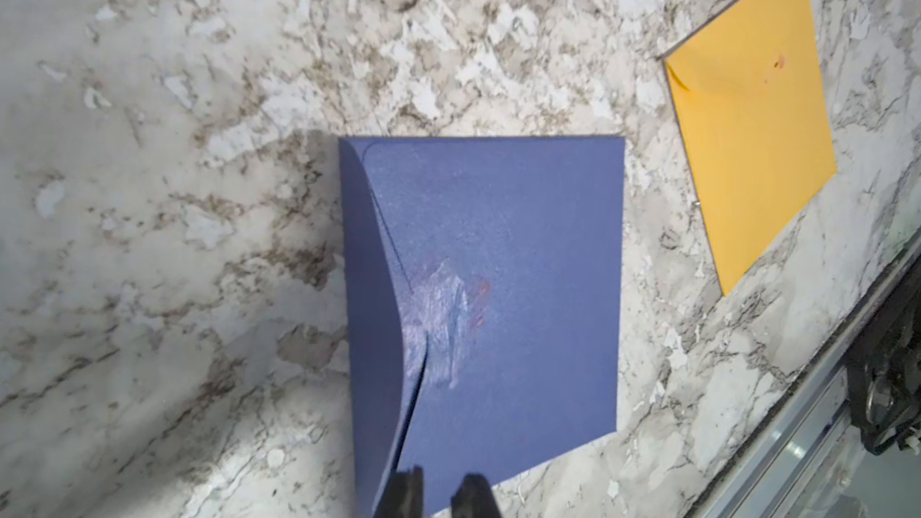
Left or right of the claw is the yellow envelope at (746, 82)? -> right
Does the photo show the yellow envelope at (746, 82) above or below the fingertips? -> above
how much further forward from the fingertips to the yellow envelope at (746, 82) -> around 15.3 centimeters
